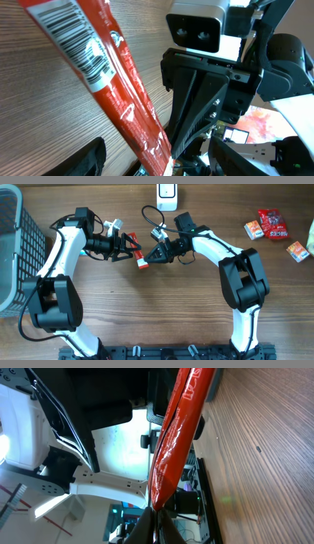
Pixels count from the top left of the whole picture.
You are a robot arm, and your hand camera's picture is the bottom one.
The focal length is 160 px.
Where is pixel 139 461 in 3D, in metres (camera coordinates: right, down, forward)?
(-0.335, 0.125, 3.370)

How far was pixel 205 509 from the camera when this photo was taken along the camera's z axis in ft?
1.315

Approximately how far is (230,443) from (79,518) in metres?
4.275

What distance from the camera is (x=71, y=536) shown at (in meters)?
3.641

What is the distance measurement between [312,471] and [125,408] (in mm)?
198

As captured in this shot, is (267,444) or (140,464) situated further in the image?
(140,464)

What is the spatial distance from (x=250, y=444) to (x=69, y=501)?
4.169 m

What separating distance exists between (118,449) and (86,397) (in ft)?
10.255

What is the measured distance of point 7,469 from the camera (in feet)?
0.950

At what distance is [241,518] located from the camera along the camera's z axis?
11.12 inches

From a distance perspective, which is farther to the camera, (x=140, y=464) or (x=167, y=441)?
(x=140, y=464)

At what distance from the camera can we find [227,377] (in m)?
0.361

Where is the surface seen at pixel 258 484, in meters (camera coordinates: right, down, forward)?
(0.158, 0.044, 0.242)

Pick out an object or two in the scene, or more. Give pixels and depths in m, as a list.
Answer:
- packet [171, 451]: 0.070 m

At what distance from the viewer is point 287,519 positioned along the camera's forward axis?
0.618 ft

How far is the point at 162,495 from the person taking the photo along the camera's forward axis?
78mm

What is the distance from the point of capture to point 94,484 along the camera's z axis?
0.356 metres

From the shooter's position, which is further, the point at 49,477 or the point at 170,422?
the point at 49,477
